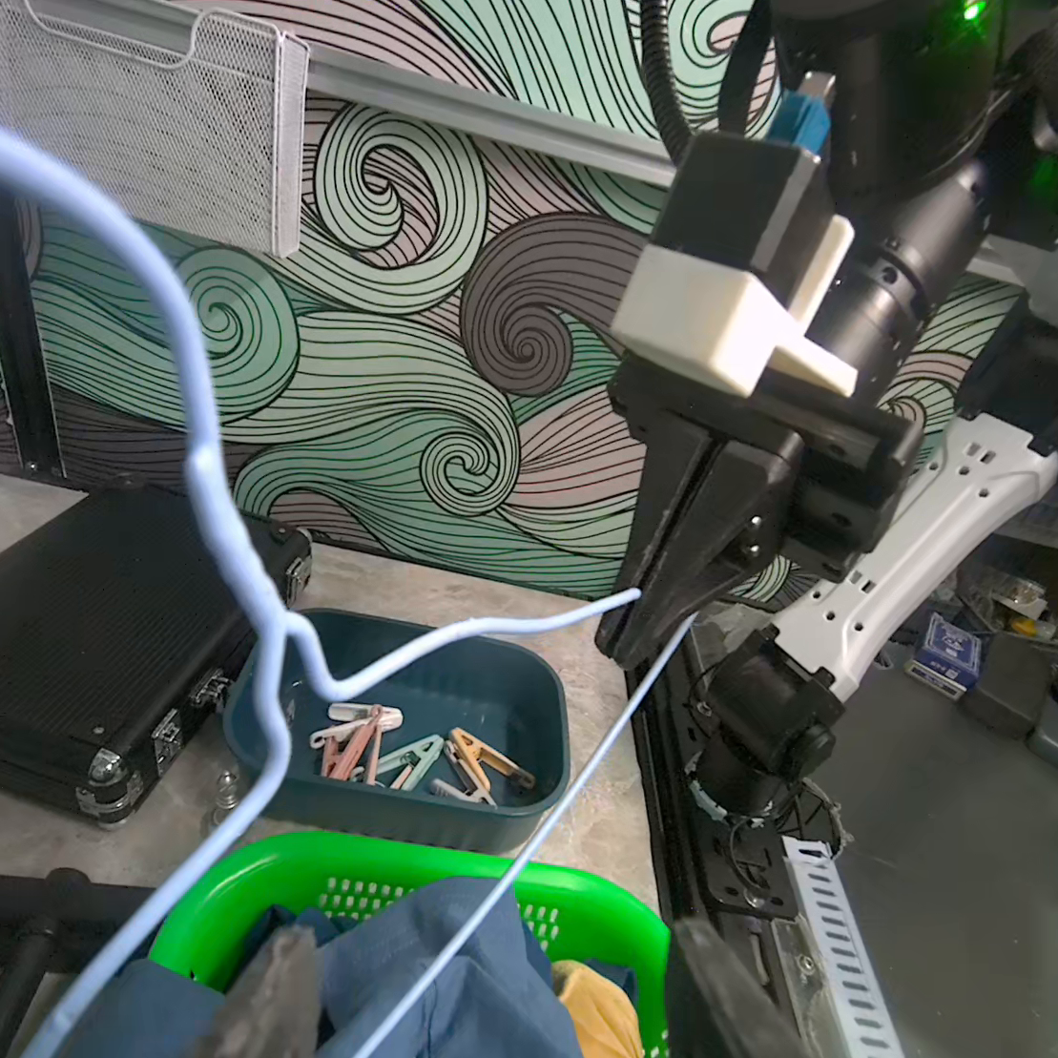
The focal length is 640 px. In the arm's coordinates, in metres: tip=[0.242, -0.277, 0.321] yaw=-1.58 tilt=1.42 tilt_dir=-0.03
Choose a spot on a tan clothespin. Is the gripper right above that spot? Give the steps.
Tan clothespin: at (465, 738)
Going straight down, the gripper lands: below the image
Error right in the image ~ 0.028 m
Error up in the image ~ 0.314 m
Image right, in the arm's axes = (cos(yaw), sin(yaw)) = (cos(-1.58), sin(-1.58)) = (-0.009, -1.000)
Image up, in the arm's axes = (-sin(yaw), cos(yaw)) = (1.000, -0.009)
Move = error right * image right + error up * image up = 0.028 * (-0.009, -1.000) + 0.314 * (1.000, -0.009) = (0.314, -0.031) m
New position = tip + move = (0.242, -0.277) + (0.314, -0.031) = (0.556, -0.308) m
Length of the move = sqrt(0.314**2 + (-0.031)**2) = 0.316 m
Lined up (within 0.02 m)? 0.316 >= 0.02, so no
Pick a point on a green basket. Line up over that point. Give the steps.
Green basket: at (338, 873)
Going straight down, the gripper lands: below the image
Error right in the image ~ -0.045 m
Error up in the image ~ 0.149 m
Image right, in the arm's axes = (cos(yaw), sin(yaw)) = (cos(-1.58), sin(-1.58)) = (-0.009, -1.000)
Image up, in the arm's axes = (-sin(yaw), cos(yaw)) = (1.000, -0.009)
Move = error right * image right + error up * image up = -0.045 * (-0.009, -1.000) + 0.149 * (1.000, -0.009) = (0.149, 0.044) m
New position = tip + move = (0.242, -0.277) + (0.149, 0.044) = (0.391, -0.233) m
Length of the move = sqrt(0.149**2 + 0.044**2) = 0.155 m
Lined up already (within 0.02 m)? 0.155 >= 0.02, so no
